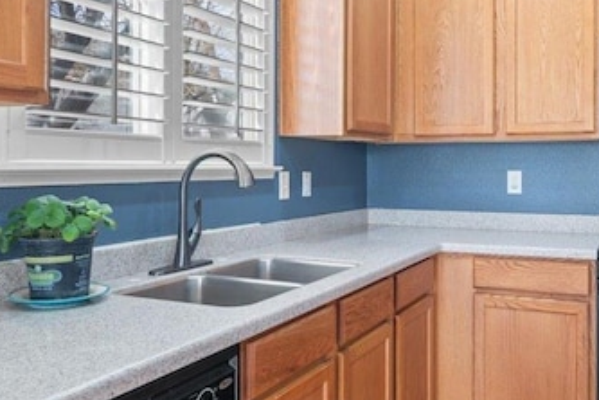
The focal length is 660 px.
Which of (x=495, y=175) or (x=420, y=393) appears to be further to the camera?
(x=495, y=175)

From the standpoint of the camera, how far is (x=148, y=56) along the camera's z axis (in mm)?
2169

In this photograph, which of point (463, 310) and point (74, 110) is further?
point (463, 310)

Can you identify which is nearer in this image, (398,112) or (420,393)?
(420,393)

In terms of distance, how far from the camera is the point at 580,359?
97.3 inches

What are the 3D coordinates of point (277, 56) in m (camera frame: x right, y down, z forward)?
(-0.08, -0.59, 2.81)

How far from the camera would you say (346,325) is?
6.33 feet

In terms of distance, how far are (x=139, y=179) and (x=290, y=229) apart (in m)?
0.89

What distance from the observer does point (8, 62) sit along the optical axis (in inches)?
51.5

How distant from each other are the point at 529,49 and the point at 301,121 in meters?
1.09

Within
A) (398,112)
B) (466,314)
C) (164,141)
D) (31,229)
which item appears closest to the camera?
(31,229)

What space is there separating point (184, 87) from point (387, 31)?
123cm

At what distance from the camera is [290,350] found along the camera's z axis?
5.33ft

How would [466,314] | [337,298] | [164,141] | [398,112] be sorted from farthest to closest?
[398,112] → [466,314] → [164,141] → [337,298]

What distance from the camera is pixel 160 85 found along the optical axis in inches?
86.8

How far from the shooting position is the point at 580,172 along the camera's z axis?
121 inches

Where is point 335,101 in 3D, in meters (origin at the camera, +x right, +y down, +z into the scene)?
(0.16, -0.40, 2.74)

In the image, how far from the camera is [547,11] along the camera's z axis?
2.86m

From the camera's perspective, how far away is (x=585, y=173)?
10.0 ft

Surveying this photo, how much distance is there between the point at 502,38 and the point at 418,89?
460mm

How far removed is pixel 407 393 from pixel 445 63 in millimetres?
1567

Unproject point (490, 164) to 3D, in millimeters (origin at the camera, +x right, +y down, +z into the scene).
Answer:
(985, -184, 3309)

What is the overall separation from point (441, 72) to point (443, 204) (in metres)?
0.71
